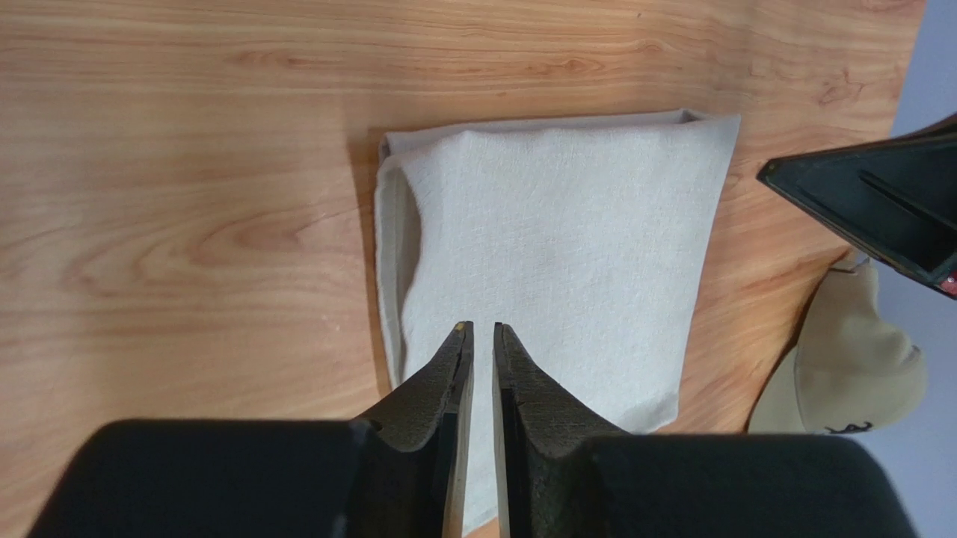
The cloth located at column 546, row 214: nearer than 300 mm to the end effector's fingertips? Return a boolean.
true
